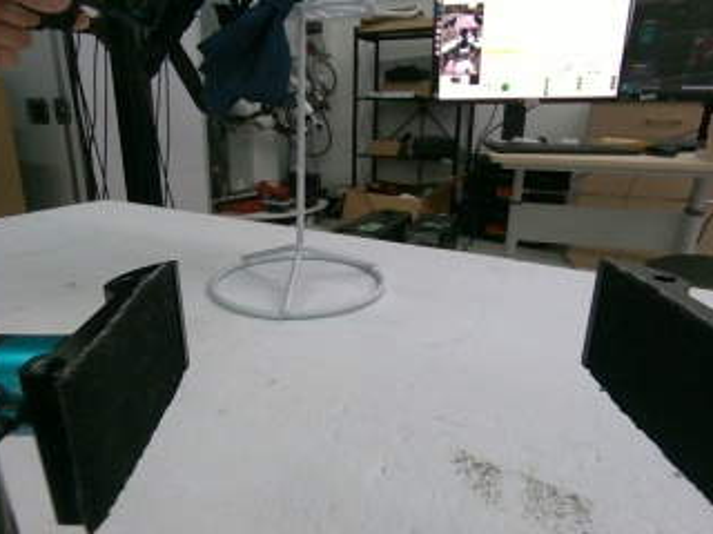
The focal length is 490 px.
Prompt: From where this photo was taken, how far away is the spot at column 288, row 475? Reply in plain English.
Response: From the lens, the spot at column 288, row 475 is about 18.6 cm away.

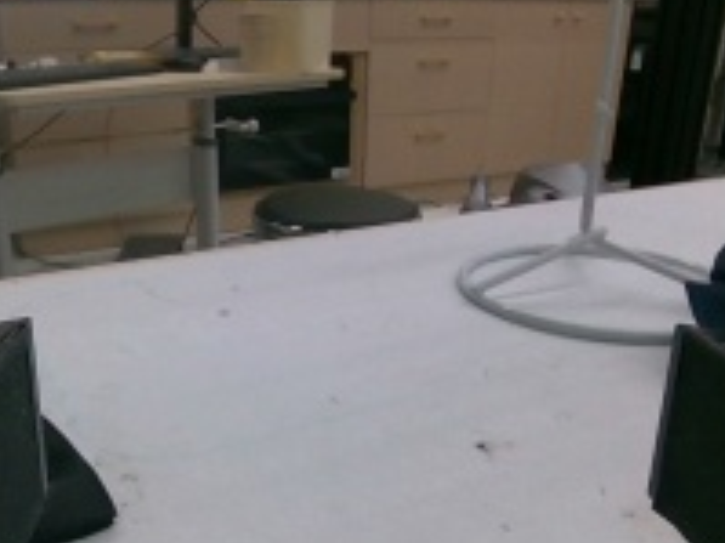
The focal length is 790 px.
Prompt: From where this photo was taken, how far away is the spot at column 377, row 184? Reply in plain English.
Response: From the lens, the spot at column 377, row 184 is about 307.3 cm away.

